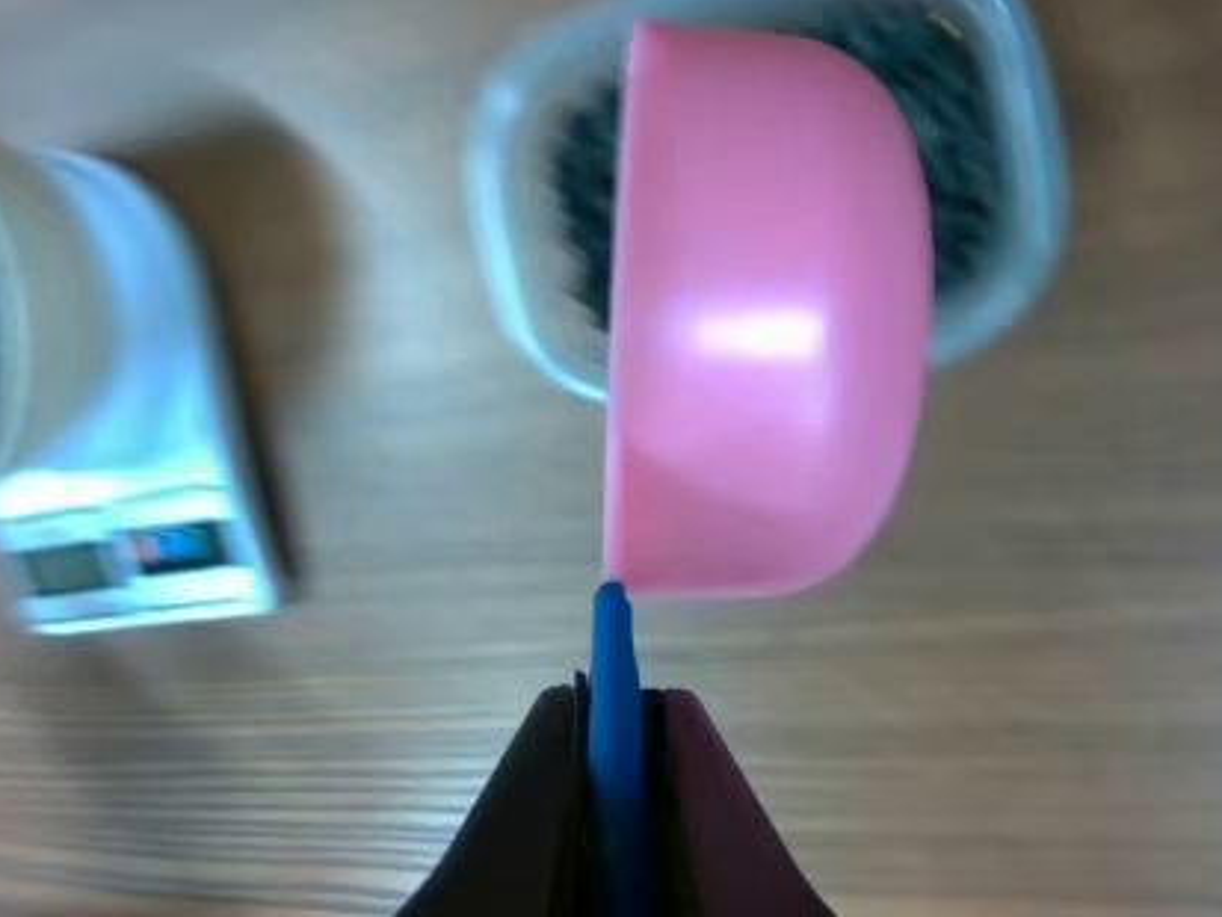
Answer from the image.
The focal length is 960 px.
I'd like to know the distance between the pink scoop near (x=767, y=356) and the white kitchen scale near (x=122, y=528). 41.8cm
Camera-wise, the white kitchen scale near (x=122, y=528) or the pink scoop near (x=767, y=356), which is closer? the pink scoop
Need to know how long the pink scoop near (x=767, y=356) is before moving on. 7.0cm
